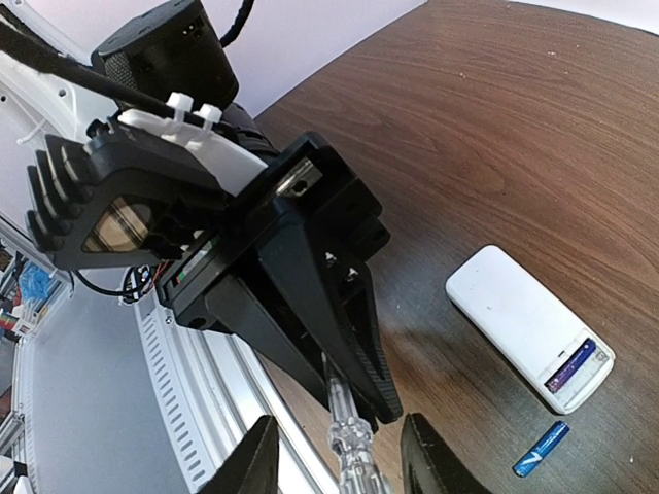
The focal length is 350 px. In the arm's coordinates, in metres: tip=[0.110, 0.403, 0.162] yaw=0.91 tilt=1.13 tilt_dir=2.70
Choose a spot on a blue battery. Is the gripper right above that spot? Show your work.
Blue battery: at (559, 429)
Going straight down, the gripper lands at: (340, 431)
Offset right in the picture ≈ 0.083 m
Offset up in the picture ≈ -0.003 m
Picture right, in the arm's axes = (cos(yaw), sin(yaw)) = (cos(0.91), sin(0.91)) = (0.614, 0.790)
Picture up, in the arm's axes = (-sin(yaw), cos(yaw)) = (-0.790, 0.614)
Move = offset right * picture right + offset up * picture up = 0.083 * (0.614, 0.790) + (-0.003) * (-0.790, 0.614) = (0.053, 0.064) m
Goal = tip + move = (0.110, 0.403) + (0.053, 0.064) = (0.163, 0.467) m
Length of the move = sqrt(0.053^2 + 0.064^2) = 0.083 m
Lined up (within 0.02 m)? 0.083 >= 0.02, so no
